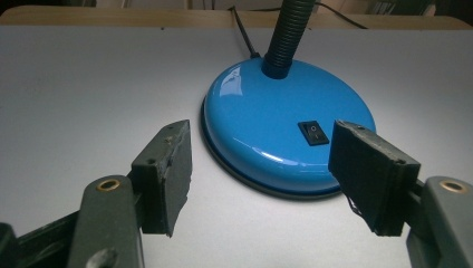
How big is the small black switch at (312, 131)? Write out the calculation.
Actual span ≈ 2.0 cm
Edge pixels: (307, 121), (319, 144)
Span in the image = √((319 - 307)² + (144 - 121)²) = 26 px
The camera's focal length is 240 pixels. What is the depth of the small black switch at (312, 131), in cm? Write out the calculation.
Distance = focal length · actual span / span in the image = 240 · 2.0 / 26 = 18.5 cm
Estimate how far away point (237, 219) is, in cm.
15.5
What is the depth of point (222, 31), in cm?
31.2
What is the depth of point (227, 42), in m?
0.296
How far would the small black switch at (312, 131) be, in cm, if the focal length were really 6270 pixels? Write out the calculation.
Distance = focal length · actual span / span in the image = 6270 · 2.0 / 26 = 482.3 cm
